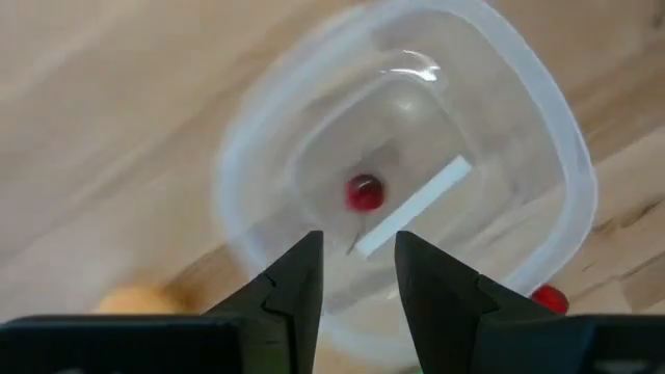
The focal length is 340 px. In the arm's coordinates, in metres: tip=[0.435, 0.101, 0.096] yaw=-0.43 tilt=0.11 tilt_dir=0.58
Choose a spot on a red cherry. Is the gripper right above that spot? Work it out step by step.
Red cherry: at (366, 191)
Spot straight below the gripper: (341, 179)
Error right in the image ≈ 0.015 m
Error up in the image ≈ -0.006 m
Image right, in the arm's axes = (cos(yaw), sin(yaw)) = (cos(-0.43), sin(-0.43)) = (0.909, -0.417)
Image up, in the arm's axes = (-sin(yaw), cos(yaw)) = (0.417, 0.909)
Move = error right × image right + error up × image up = 0.015 × (0.909, -0.417) + (-0.006) × (0.417, 0.909) = (0.011, -0.012) m
Target = tip + move = (0.435, 0.101) + (0.011, -0.012) = (0.446, 0.089) m
Length of the move = √(0.011² + (-0.012)²) = 0.016 m
Lined up (within 0.02 m)? 0.016 < 0.02, so yes
